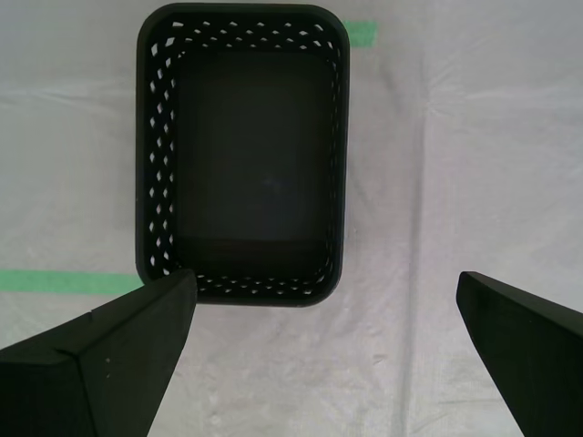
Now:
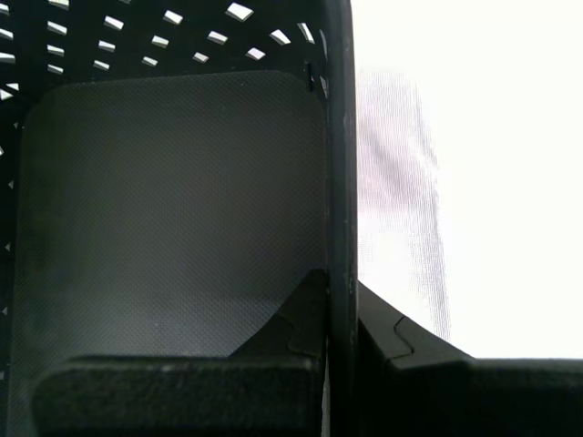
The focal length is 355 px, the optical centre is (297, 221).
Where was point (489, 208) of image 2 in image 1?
[462, 131]
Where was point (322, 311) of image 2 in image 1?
on the gripper
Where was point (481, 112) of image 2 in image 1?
[468, 61]
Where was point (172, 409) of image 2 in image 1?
on the gripper
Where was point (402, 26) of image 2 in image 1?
out of view
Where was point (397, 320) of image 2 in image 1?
on the gripper
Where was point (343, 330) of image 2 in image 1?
on the gripper
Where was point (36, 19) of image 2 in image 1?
out of view
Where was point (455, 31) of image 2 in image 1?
out of view
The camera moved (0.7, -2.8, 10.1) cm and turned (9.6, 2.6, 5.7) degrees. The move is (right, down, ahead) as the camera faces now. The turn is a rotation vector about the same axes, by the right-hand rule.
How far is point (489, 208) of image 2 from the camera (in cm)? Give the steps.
Match in image 1: (462, 131)
Lens distortion: small
With the camera's turn undone = (462, 131) rotated by (-9.6, -2.6, -5.7) degrees = (432, 179)
Disparity in x = 432 - 489 = -57 px
Pixels from centre = 432 - 297 = 135 px
Depth = (focal length * move right - pixels from centre * move ahead) / disparity = (355 * 0.7 - 135 * 10.1) / (-57) = (248.5 - 1363.5) / (-57) = -1115 / (-57) = 19.6 cm
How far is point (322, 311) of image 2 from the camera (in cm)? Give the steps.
Match in image 1: it moves with the camera, so can't triangulate
Depth by eye ~ 7.5 cm
